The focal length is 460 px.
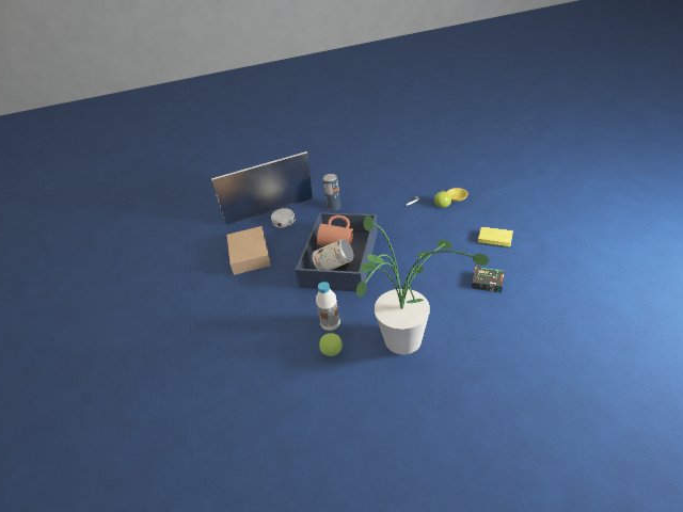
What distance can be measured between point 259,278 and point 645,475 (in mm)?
1088

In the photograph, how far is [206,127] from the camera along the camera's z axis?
8.176 ft

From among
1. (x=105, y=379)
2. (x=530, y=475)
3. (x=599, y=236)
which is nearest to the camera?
(x=530, y=475)

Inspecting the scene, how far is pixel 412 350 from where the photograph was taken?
1.17 metres

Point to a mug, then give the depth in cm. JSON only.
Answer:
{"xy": [334, 233], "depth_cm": 143.6}

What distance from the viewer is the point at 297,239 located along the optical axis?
1612 mm

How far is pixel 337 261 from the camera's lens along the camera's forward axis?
1366 millimetres

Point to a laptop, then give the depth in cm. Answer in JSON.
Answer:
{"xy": [264, 188], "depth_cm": 167.6}

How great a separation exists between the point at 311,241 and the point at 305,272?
0.15m

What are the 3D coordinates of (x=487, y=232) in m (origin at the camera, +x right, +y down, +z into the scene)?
(0.472, -0.078, 1.489)

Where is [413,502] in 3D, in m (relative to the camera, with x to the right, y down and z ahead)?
(0.142, 0.487, 0.902)

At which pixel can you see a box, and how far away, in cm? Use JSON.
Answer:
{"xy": [248, 251], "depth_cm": 151.2}

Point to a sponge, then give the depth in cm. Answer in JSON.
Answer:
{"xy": [495, 237], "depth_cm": 146.3}

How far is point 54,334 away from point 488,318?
1276mm

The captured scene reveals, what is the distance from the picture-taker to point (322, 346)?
1173mm

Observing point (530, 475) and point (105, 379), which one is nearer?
point (530, 475)

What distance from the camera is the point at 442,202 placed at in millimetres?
1627

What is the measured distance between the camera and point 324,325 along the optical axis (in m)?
1.26

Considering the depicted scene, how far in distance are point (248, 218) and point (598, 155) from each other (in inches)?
55.14

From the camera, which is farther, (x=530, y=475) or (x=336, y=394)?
(x=336, y=394)

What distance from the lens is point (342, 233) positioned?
1.44 metres
